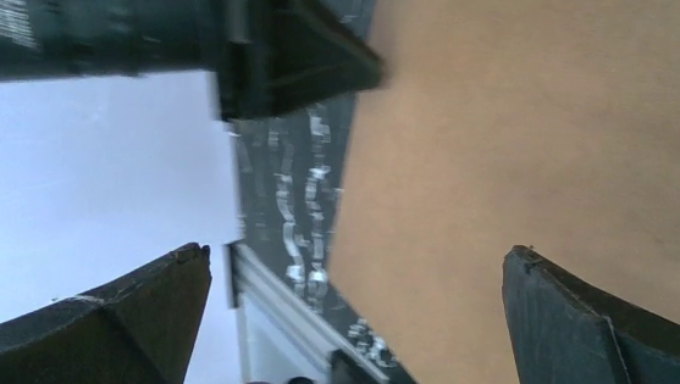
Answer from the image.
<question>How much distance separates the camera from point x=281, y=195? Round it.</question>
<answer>20 inches</answer>
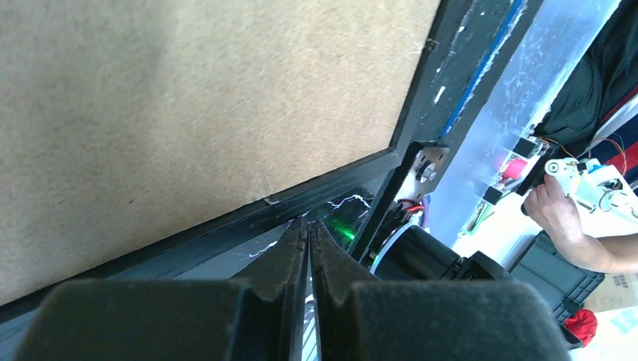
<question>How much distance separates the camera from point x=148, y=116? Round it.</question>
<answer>3 inches</answer>
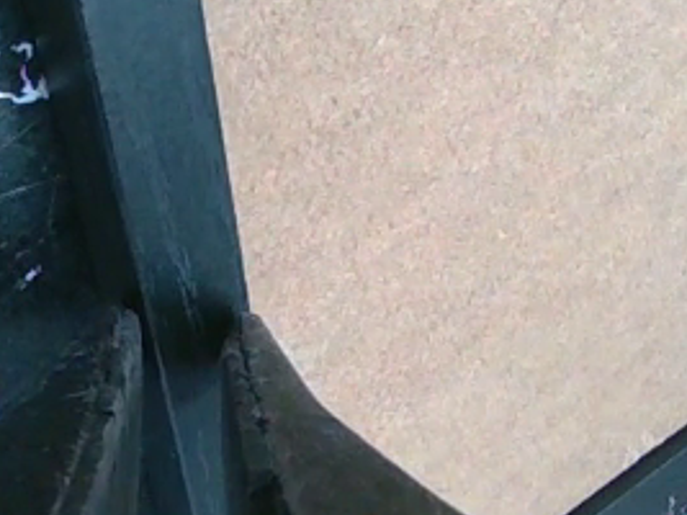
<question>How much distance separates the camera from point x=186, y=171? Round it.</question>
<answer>6 inches</answer>
